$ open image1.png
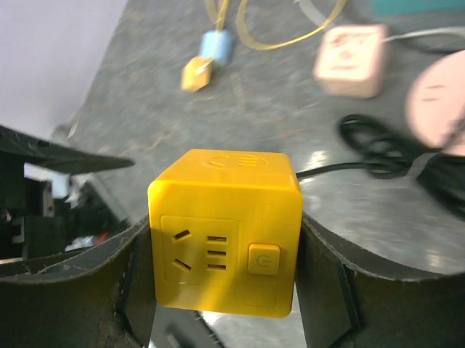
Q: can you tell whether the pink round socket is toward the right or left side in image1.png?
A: right
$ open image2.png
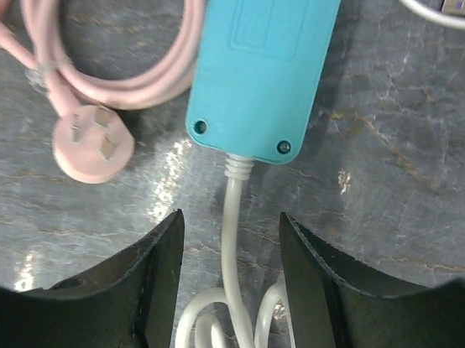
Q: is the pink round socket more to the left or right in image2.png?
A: left
